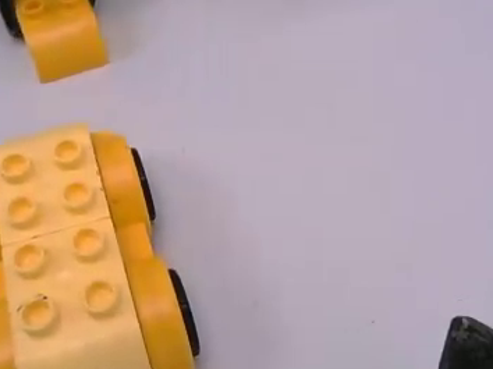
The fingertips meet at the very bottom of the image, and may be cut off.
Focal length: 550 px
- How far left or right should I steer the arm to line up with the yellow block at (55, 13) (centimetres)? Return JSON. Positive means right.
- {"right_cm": -5.3}
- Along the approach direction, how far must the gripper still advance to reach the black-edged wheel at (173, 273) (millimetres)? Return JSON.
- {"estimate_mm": 59}
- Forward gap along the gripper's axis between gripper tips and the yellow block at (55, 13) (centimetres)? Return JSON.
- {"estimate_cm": 17.0}
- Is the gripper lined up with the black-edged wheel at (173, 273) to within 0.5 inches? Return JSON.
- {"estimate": false}
